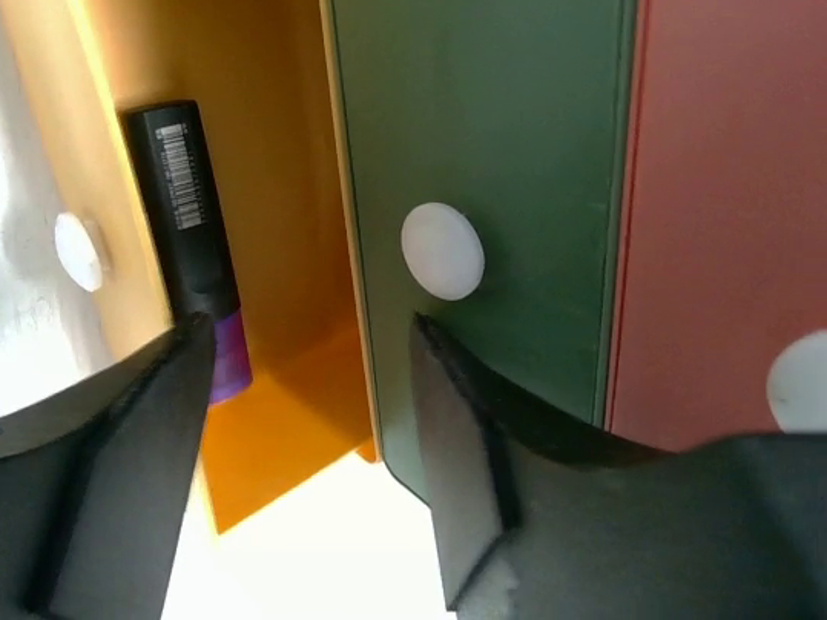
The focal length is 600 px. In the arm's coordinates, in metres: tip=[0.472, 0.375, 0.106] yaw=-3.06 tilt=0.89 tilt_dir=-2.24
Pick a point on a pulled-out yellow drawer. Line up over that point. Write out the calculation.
Pulled-out yellow drawer: pixel (261, 85)
Going straight down, the gripper lands at: (191, 267)
Error right in the picture: about 0.038 m
Error up in the picture: about 0.057 m
Picture right, in the arm's axes = (cos(yaw), sin(yaw)) = (cos(-3.06), sin(-3.06)) = (-0.997, -0.082)
Picture up, in the arm's axes = (-sin(yaw), cos(yaw)) = (0.082, -0.997)
Move = error right * picture right + error up * picture up = 0.038 * (-0.997, -0.082) + 0.057 * (0.082, -0.997) = (-0.033, -0.060) m
New position = tip + move = (0.472, 0.375) + (-0.033, -0.060) = (0.439, 0.315) m
Distance to move = sqrt((-0.033)^2 + (-0.060)^2) = 0.068 m
Lined up already (within 0.02 m)? 0.068 >= 0.02, so no
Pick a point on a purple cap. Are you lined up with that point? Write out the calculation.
Purple cap: pixel (230, 358)
Going straight down, the gripper lands at: (191, 267)
Error right in the picture: about 0.012 m
Error up in the picture: about -0.035 m
Picture right, in the arm's axes = (cos(yaw), sin(yaw)) = (cos(-3.06), sin(-3.06)) = (-0.997, -0.082)
Picture up, in the arm's axes = (-sin(yaw), cos(yaw)) = (0.082, -0.997)
Move = error right * picture right + error up * picture up = 0.012 * (-0.997, -0.082) + (-0.035) * (0.082, -0.997) = (-0.015, 0.034) m
New position = tip + move = (0.472, 0.375) + (-0.015, 0.034) = (0.457, 0.409) m
Distance to move = sqrt((-0.015)^2 + 0.034^2) = 0.037 m
Lined up (within 0.02 m)? 0.037 >= 0.02, so no
